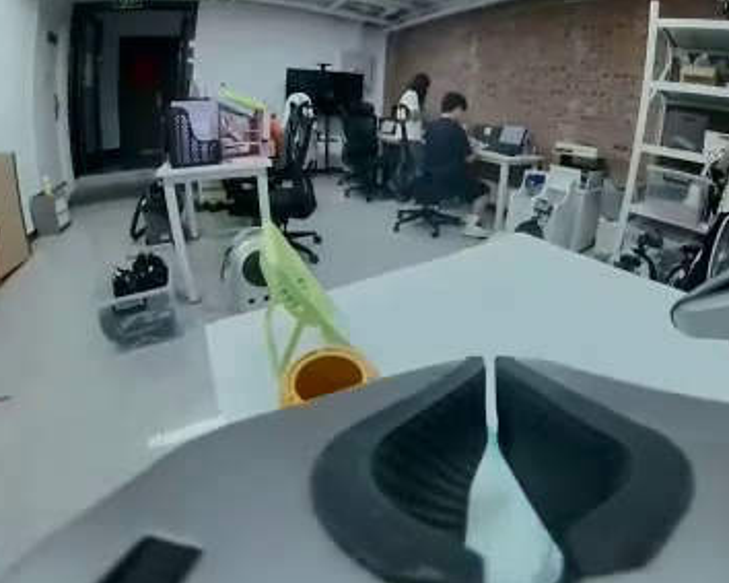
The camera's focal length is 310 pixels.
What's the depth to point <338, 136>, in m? 4.28 metres.
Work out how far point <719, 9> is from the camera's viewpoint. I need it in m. 0.57 metres.
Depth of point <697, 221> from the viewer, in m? 1.03 metres.
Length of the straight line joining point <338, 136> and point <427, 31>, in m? 1.93 metres.
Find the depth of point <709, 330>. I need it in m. 0.12 metres.
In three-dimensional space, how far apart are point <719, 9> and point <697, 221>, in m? 1.65 metres.
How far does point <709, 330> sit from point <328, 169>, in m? 4.77 metres.
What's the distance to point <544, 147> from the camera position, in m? 2.25 metres.
